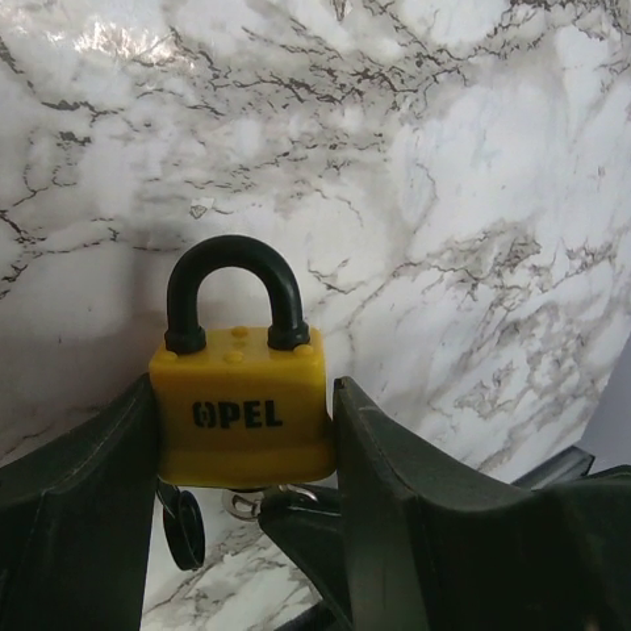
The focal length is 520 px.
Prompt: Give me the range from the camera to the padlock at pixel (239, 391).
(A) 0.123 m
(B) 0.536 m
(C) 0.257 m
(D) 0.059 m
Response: (A)

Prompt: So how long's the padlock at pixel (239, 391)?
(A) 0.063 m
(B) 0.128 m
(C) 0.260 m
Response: (A)

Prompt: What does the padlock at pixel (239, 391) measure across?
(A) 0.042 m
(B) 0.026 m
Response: (A)

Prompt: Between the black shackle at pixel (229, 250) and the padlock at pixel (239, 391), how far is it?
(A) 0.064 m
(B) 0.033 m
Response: (B)

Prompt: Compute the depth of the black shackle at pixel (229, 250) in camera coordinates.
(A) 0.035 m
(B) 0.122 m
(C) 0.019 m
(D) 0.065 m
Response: (B)

